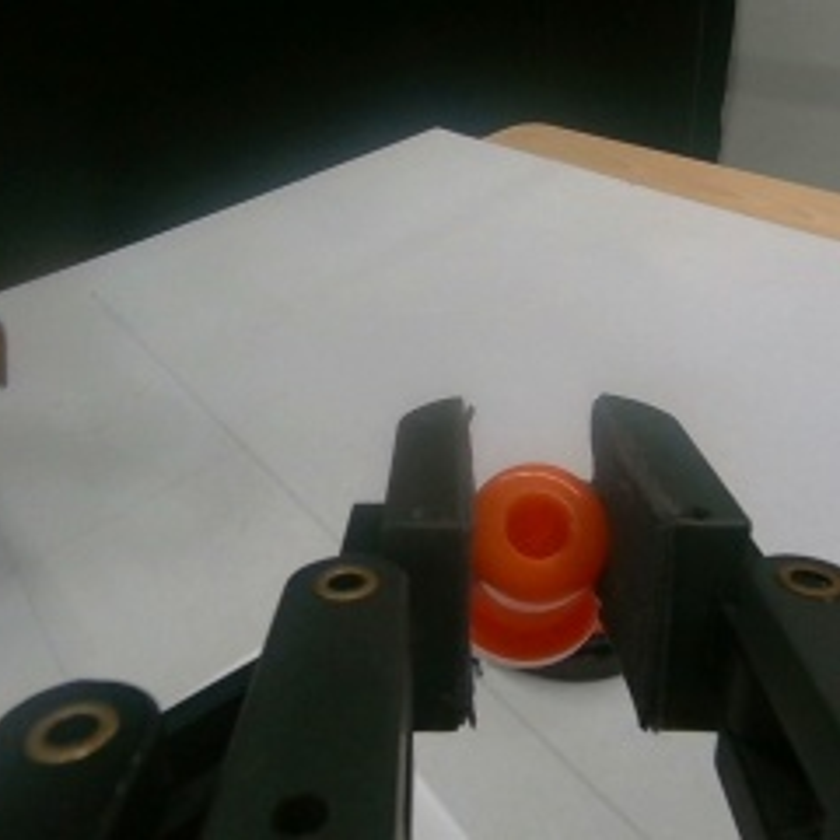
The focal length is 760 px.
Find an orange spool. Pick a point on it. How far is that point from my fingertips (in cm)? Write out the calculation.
Where the fingertips would meet: at (524, 463), depth ≈ 11.2 cm
Orange spool: at (540, 547), depth ≈ 9.4 cm
Forward = object depth − fingertip depth = 9.4 − 11.2 = -1.8 cm
Right of the fingertips ≈ 0.1 cm
Down from the fingertips ≈ 0.9 cm
Total distance = √(forward² + right² + down²) = √((-1.8)² + 0.1² + 0.9²) = 2.0 cm
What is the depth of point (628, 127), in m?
1.204
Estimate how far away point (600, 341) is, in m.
0.342
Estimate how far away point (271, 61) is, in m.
0.613
